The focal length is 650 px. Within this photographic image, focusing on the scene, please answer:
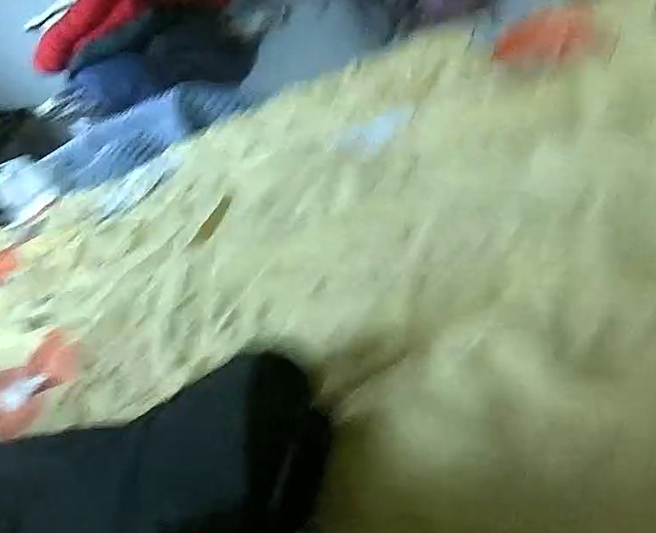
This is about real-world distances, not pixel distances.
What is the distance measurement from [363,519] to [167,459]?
0.194ft

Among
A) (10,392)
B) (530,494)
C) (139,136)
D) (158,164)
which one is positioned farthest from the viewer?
(139,136)

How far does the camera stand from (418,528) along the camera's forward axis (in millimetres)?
160

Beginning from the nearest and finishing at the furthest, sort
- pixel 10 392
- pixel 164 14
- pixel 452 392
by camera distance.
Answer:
pixel 452 392, pixel 10 392, pixel 164 14

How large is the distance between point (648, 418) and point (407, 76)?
1.247ft

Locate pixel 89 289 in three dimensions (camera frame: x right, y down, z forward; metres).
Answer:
(-0.167, 0.013, 0.435)

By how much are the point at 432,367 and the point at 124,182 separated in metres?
0.518

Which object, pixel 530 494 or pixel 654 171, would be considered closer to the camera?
pixel 530 494

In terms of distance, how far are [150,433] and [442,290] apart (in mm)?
122

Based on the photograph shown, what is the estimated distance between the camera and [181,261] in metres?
0.389

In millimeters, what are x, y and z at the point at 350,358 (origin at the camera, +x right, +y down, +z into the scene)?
(8, 34, 240)

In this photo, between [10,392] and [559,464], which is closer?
[559,464]

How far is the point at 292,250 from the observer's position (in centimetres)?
33.6

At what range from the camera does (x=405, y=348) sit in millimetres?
229

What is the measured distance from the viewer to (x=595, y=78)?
0.339 metres

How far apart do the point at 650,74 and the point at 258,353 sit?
271 mm

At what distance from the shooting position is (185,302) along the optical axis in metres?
0.345

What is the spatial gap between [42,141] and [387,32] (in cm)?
170.2

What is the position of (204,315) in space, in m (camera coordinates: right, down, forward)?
(-0.063, 0.025, 0.324)

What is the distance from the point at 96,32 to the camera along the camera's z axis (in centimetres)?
174.2

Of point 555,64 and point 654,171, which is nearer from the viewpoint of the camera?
point 654,171

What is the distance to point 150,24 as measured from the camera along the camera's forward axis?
170.2cm

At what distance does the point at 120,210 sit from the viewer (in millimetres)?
574
